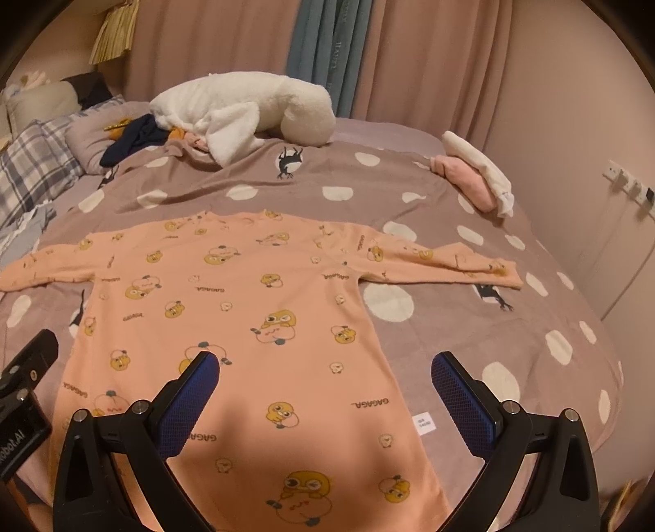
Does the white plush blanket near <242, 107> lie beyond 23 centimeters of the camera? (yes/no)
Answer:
Yes.
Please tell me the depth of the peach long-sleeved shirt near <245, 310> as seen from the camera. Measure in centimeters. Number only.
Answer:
25.0
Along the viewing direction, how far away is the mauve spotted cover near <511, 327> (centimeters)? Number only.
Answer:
29.3
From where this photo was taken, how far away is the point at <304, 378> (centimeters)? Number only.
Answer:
20.7
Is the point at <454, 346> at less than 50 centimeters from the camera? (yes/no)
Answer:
Yes.
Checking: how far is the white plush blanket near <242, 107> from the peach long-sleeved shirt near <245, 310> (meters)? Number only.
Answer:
0.513
